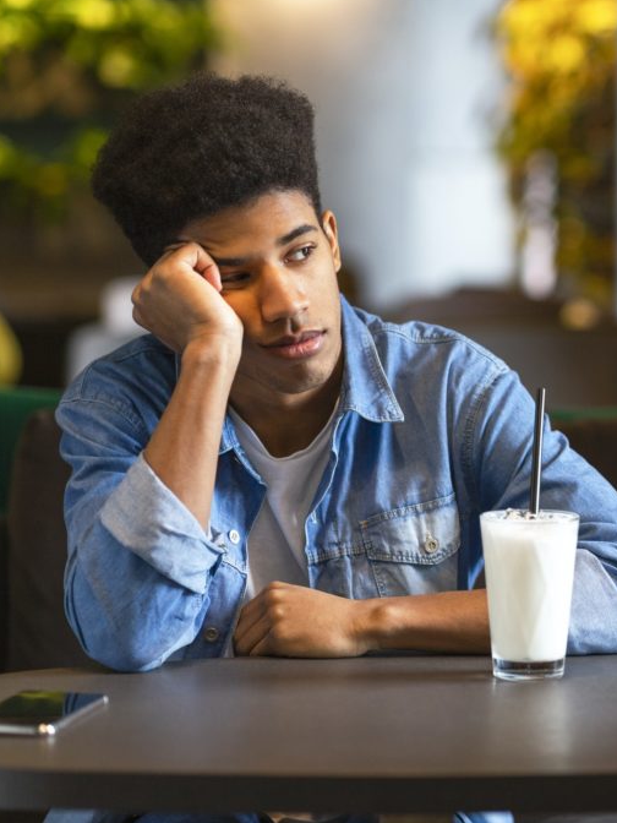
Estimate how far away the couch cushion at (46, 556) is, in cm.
362.9
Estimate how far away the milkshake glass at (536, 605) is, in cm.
272.4
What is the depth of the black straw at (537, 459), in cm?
279.3
